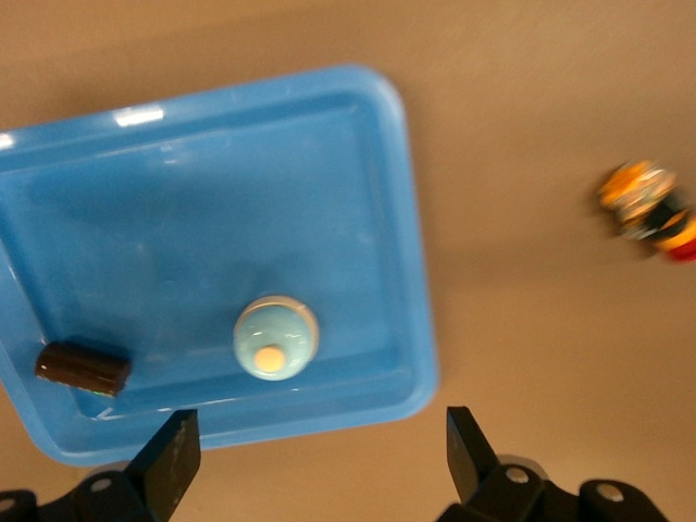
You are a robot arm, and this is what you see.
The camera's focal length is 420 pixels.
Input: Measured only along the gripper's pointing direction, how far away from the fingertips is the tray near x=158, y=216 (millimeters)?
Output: About 159mm.
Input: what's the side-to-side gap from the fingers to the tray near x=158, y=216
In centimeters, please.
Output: 13.1cm to the left.
